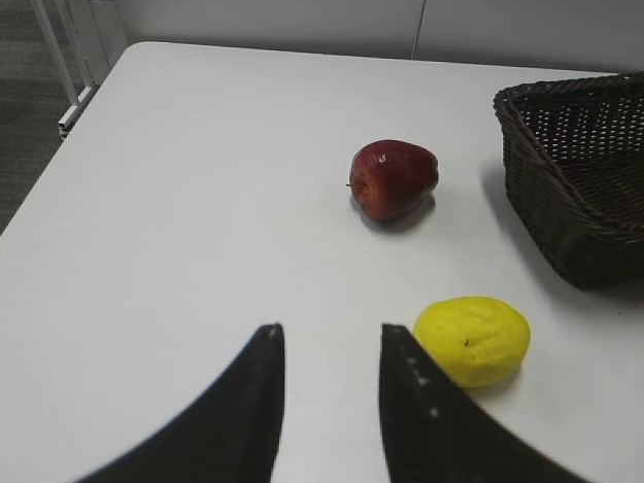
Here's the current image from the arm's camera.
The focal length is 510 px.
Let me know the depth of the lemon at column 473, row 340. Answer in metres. Approximately 0.333 metres.
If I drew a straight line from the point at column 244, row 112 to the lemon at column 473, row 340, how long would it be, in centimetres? Approximately 37.9 centimetres.
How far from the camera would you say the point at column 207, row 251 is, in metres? Approximately 0.449 metres.
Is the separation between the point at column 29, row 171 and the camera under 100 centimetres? No.
